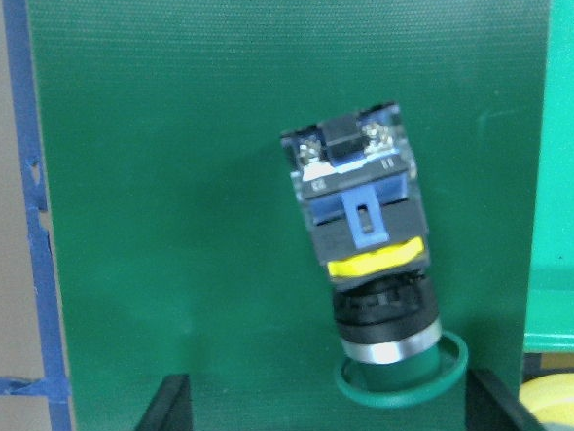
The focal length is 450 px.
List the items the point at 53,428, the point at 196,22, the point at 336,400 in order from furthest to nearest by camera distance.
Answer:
the point at 53,428, the point at 336,400, the point at 196,22

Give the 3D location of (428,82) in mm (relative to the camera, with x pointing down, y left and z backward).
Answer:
(-39, -41, -132)

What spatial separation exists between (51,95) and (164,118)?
0.107ft

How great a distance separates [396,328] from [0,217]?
0.189m

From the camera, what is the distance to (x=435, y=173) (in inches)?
5.36

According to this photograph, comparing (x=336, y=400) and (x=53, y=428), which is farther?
(x=53, y=428)

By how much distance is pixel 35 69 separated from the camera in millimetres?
129

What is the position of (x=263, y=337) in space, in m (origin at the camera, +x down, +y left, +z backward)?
(0.039, 0.008, -0.145)

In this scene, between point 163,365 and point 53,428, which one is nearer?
point 163,365

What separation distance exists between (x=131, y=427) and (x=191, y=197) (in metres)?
0.080

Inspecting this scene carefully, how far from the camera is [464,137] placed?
0.134m

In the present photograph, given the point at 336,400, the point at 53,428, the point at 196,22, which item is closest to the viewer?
the point at 196,22

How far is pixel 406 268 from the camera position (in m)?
0.115

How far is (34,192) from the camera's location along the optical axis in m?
0.209

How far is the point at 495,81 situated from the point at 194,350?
12.3 cm

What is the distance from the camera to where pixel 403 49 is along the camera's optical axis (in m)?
0.130

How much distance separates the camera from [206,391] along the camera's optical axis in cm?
14.8

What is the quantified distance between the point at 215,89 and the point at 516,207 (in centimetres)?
9.7

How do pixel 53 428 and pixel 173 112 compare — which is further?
pixel 53 428

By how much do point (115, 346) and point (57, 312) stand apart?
93 millimetres

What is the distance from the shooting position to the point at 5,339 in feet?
0.722

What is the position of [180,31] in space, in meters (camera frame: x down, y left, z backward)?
(-0.052, 0.030, -0.128)

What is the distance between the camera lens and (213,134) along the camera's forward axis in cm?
13.3
